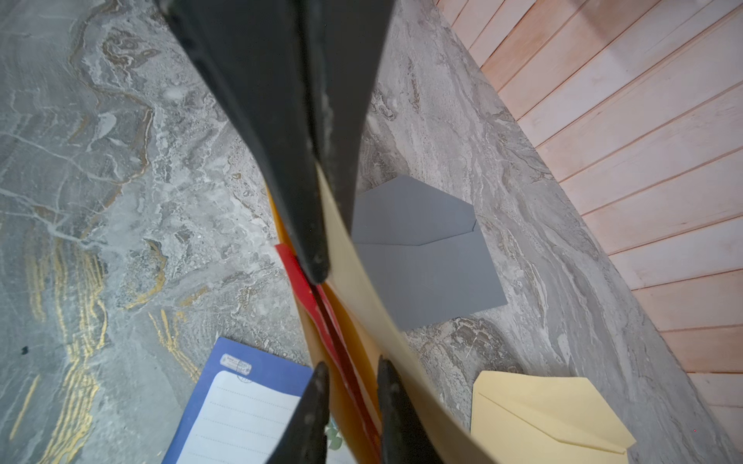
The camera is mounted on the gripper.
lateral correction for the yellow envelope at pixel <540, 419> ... right
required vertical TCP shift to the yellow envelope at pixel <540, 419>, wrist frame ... 21.3 centimetres down
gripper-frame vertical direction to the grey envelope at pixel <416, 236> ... down
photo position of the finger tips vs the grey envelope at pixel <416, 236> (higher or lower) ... lower
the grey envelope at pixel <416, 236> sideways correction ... 7.1 centimetres right
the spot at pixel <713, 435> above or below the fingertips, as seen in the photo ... below
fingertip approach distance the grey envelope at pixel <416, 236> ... 21.9 centimetres
